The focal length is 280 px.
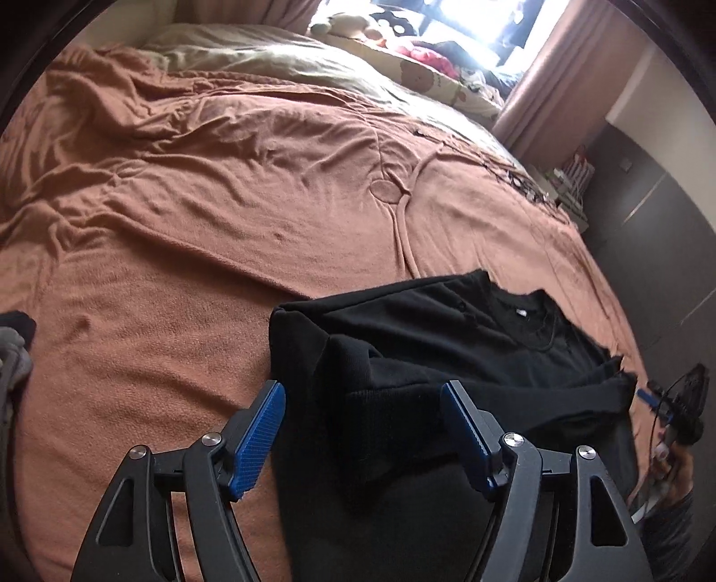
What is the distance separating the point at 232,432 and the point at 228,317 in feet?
0.45

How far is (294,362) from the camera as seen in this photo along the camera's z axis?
16.9 centimetres

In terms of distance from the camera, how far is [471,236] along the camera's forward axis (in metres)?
0.40

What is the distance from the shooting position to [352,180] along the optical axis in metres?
0.37

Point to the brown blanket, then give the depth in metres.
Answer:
(178, 215), 0.235 metres

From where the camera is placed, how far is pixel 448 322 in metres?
0.26

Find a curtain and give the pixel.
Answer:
(550, 75)

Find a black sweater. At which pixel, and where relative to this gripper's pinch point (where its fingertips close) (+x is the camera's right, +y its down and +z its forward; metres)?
[447, 326], offset (0.085, -0.020, 0.123)

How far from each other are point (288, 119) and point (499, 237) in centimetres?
42.3

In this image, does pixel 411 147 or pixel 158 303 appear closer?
pixel 158 303

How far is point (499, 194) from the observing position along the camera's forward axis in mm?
523

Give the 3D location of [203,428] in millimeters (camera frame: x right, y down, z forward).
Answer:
(-101, 76, 146)

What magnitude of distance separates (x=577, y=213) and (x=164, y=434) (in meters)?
1.94

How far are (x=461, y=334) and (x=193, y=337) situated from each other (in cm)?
23.6

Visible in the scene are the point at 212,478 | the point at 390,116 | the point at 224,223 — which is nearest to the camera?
the point at 212,478

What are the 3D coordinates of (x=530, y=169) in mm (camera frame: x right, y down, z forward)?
(1058, -876, 1290)

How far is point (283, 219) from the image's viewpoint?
0.927 ft

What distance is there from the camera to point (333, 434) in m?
0.15

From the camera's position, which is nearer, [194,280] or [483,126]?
[194,280]

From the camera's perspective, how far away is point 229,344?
18.6 cm
